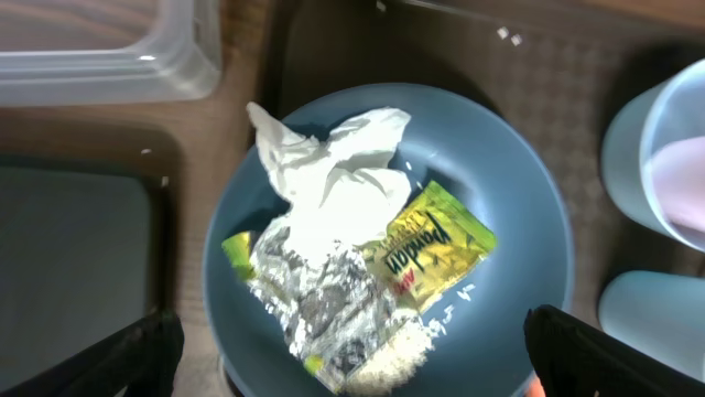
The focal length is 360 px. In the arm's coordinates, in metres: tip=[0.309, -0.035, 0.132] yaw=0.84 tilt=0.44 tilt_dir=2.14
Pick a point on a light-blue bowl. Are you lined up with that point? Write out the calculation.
Light-blue bowl: pixel (464, 149)
Spot straight below the gripper: (328, 249)
Offset right in the picture ≈ 0.081 m
Offset up in the picture ≈ 0.061 m
Picture right, in the arm's axes = (cos(yaw), sin(yaw)) = (cos(0.84), sin(0.84)) = (0.667, 0.745)
Picture up, in the arm's axes = (-sin(yaw), cos(yaw)) = (-0.745, 0.667)
Move = offset right × picture right + offset up × picture up = 0.081 × (0.667, 0.745) + 0.061 × (-0.745, 0.667) = (0.009, 0.101) m
New position = tip + move = (0.309, -0.035) + (0.009, 0.101) = (0.318, 0.066) m
Length of the move = √(0.009² + 0.101²) = 0.101 m
Lined up (within 0.02 m)? 0.101 ≥ 0.02, so no
